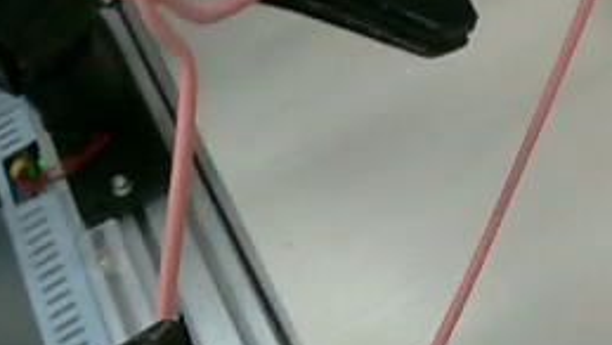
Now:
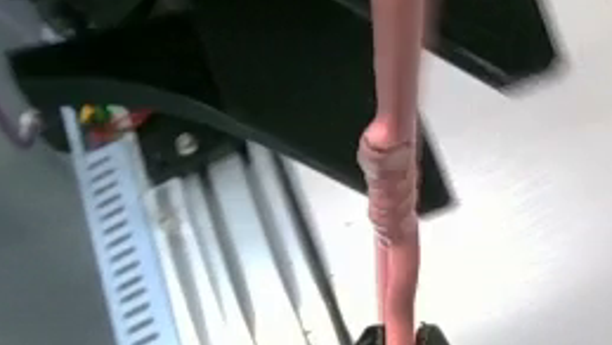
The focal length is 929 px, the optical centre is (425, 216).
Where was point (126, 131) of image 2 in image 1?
[57, 179]
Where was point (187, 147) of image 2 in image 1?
[122, 188]
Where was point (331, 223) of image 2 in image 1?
[273, 248]
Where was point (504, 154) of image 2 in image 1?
[436, 167]
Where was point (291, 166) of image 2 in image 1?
[228, 198]
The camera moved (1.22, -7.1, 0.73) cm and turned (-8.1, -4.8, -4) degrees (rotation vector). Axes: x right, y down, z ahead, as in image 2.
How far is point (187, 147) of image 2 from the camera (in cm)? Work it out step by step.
In image 1: (122, 188)
Lens distortion: small
Corrected for the turn = (122, 188) rotated by (8.1, 4.8, 4) degrees = (209, 39)
Disparity in y = 39 - 147 = -108 px
Pixels from centre = 39 - 216 = -177 px
Depth = (focal length * move down - pixels from centre * move ahead) / disparity = (929 * (-7.1) - (-177) * 0.73) / (-108) = (-6595.9 - (-129.21)) / (-108) = -6466.69 / (-108) = 59.9 cm
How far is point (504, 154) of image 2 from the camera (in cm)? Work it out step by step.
In image 1: (436, 167)
Lens distortion: small
Corrected for the turn = (436, 167) rotated by (8.1, 4.8, 4) degrees = (523, 37)
Disparity in y = 37 - 154 = -117 px
Pixels from centre = 37 - 216 = -179 px
Depth = (focal length * move down - pixels from centre * move ahead) / disparity = (929 * (-7.1) - (-179) * 0.73) / (-117) = (-6595.9 - (-130.67)) / (-117) = -6465.23 / (-117) = 55.3 cm
